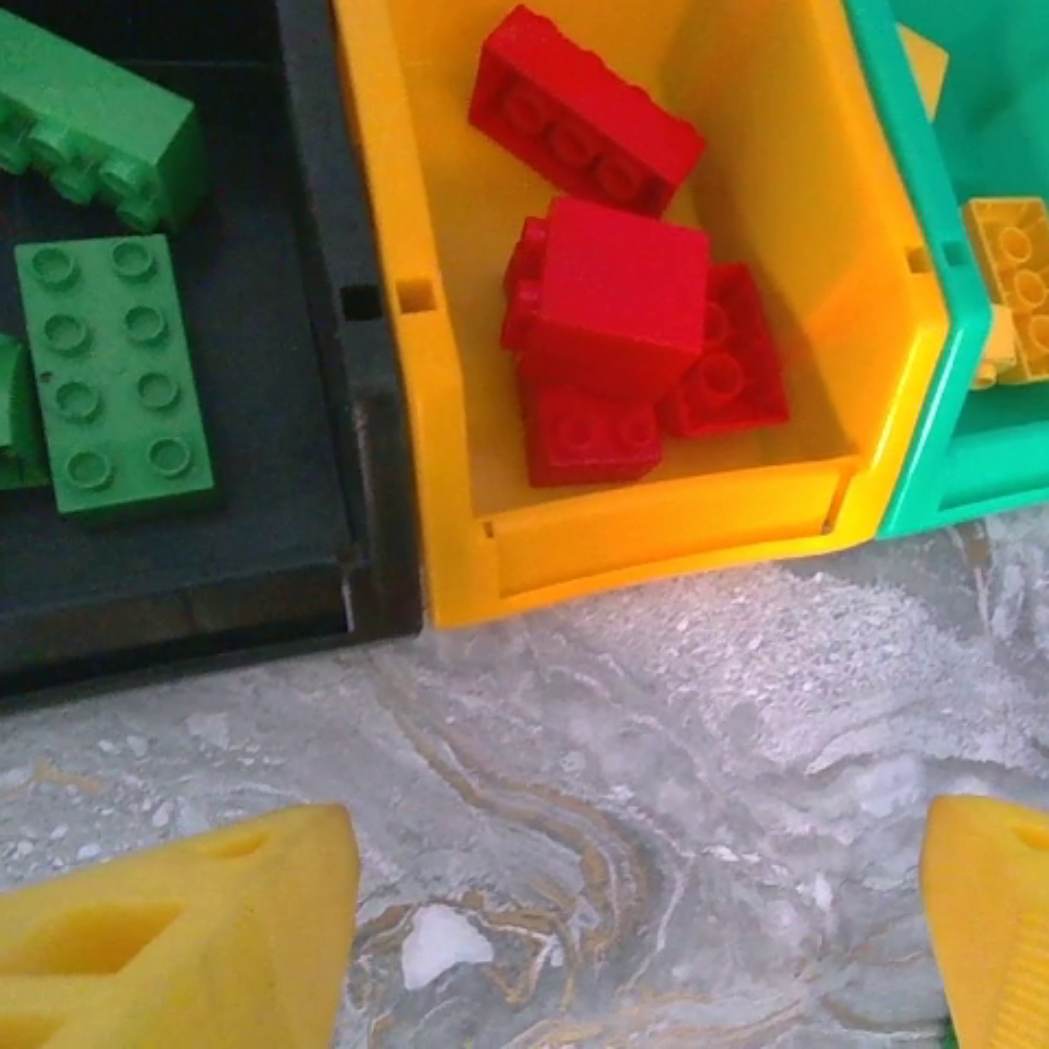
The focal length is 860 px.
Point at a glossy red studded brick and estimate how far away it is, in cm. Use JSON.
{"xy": [731, 392], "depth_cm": 23.6}
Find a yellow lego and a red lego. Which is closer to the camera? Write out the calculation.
Yellow lego: at (1012, 230), depth: about 28.2 cm
Red lego: at (547, 97), depth: about 23.1 cm
Depths: 23.1 < 28.2
Answer: red lego
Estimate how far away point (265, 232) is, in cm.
22.9
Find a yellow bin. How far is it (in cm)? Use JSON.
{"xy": [798, 195], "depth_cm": 22.3}
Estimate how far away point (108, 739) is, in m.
0.20
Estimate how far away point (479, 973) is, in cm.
20.9
